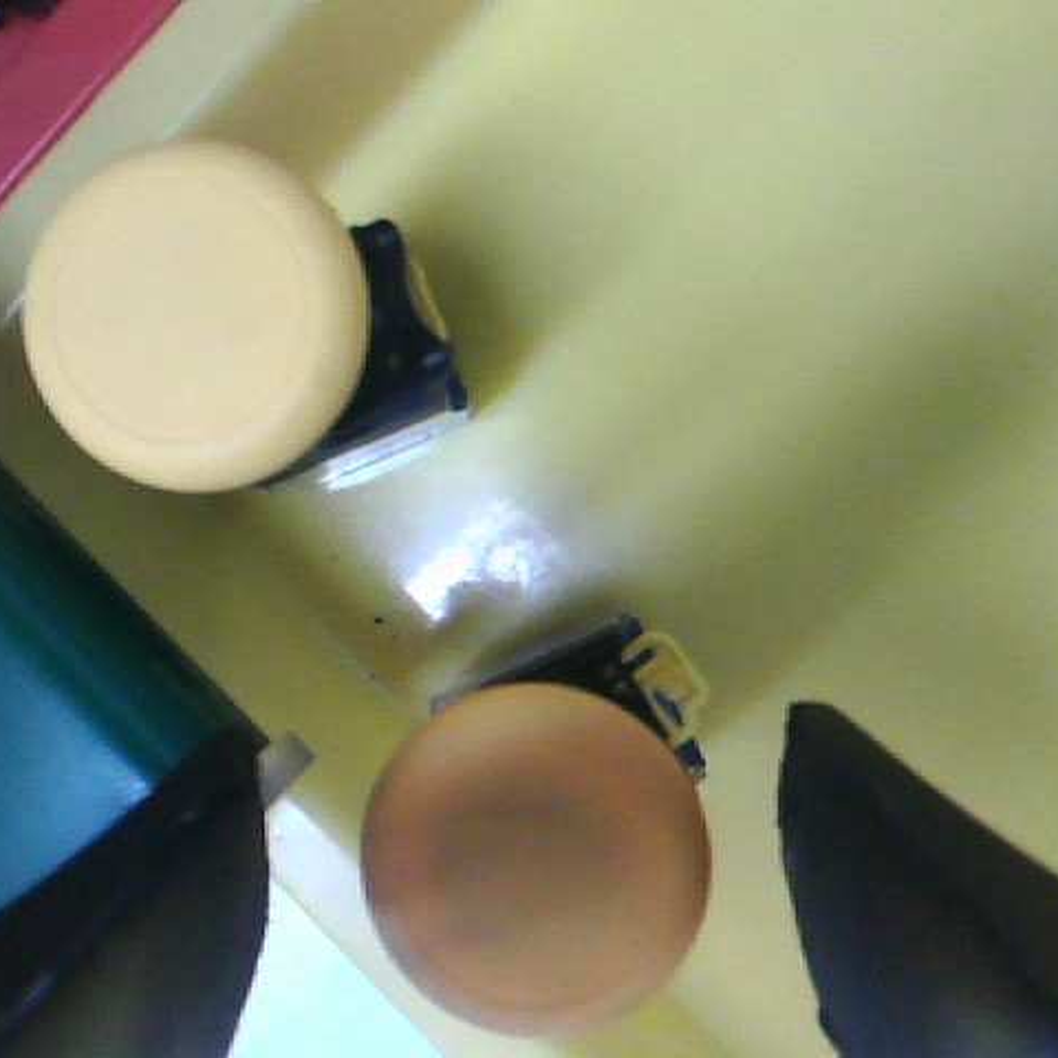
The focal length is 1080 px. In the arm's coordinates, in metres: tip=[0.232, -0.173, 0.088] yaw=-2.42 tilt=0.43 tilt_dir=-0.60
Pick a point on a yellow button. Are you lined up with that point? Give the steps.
Yellow button: at (536, 856)
Going straight down, the gripper lands at: (537, 801)
Offset right in the image ≈ 0.001 m
Offset up in the image ≈ -0.005 m
Image right, in the arm's axes = (cos(yaw), sin(yaw)) = (cos(-2.42), sin(-2.42)) = (-0.751, -0.661)
Image up, in the arm's axes = (-sin(yaw), cos(yaw)) = (0.661, -0.751)
Move = offset right × image right + offset up × image up = 0.001 × (-0.751, -0.661) + (-0.005) × (0.661, -0.751) = (-0.004, 0.003) m
New position = tip + move = (0.232, -0.173) + (-0.004, 0.003) = (0.228, -0.170) m
Length of the move = √((-0.004)² + 0.003²) = 0.005 m
Lined up (within 0.02 m)? 0.005 < 0.02, so yes
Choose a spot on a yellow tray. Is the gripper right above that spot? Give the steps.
Yellow tray: at (869, 331)
Going straight down, the gripper lands at: (537, 801)
Offset right in the image ≈ 0.051 m
Offset up in the image ≈ 0.064 m
Image right, in the arm's axes = (cos(yaw), sin(yaw)) = (cos(-2.42), sin(-2.42)) = (-0.751, -0.661)
Image up, in the arm's axes = (-sin(yaw), cos(yaw)) = (0.661, -0.751)
Move = offset right × image right + offset up × image up = 0.051 × (-0.751, -0.661) + 0.064 × (0.661, -0.751) = (0.004, -0.082) m
New position = tip + move = (0.232, -0.173) + (0.004, -0.082) = (0.236, -0.255) m
Length of the move = √(0.004² + (-0.082)²) = 0.082 m
Lined up (within 0.02 m)? 0.082 ≥ 0.02, so no
